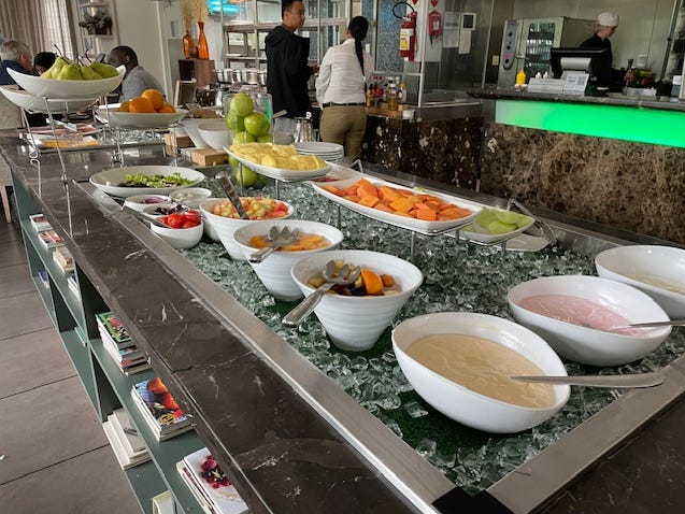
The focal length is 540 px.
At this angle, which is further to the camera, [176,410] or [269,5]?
[269,5]

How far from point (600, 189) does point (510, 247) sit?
276 centimetres

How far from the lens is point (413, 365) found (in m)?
0.64

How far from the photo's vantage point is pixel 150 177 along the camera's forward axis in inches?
65.8

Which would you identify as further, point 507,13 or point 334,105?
point 507,13

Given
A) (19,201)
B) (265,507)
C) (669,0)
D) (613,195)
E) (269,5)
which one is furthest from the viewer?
(269,5)

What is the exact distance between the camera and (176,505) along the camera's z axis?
1.19 m

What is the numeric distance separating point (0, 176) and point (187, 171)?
10.6ft

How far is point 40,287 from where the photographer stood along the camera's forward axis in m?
2.89

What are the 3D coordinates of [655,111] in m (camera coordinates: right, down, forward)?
(1.93, -0.90, 3.31)

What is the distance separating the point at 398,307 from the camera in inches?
31.3

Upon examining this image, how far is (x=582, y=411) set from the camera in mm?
676

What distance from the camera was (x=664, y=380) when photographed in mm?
689

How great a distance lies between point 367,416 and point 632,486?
0.29m

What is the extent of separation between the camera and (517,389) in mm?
646

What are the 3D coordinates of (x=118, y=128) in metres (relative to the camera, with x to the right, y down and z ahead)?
(-0.86, -0.49, 2.07)

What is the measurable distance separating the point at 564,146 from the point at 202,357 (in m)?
3.54

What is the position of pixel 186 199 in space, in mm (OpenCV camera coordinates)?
(-421, -155, 1451)

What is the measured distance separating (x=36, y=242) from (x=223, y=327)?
2151 millimetres

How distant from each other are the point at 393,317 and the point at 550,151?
344 centimetres

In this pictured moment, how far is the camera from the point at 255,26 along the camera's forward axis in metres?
6.41

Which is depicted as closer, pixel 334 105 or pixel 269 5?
pixel 334 105

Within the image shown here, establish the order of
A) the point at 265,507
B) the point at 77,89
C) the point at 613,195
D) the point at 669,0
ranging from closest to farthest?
the point at 265,507
the point at 77,89
the point at 613,195
the point at 669,0
